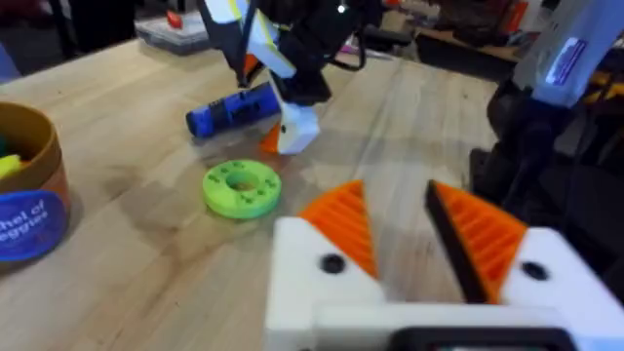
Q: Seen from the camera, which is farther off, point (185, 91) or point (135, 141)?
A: point (185, 91)
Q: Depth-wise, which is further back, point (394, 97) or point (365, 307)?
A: point (394, 97)
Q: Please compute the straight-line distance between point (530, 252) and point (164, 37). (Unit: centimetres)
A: 76.9
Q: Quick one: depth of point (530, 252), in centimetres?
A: 11.8
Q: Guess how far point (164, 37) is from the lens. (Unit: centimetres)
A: 71.8
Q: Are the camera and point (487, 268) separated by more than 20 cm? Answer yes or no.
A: No.
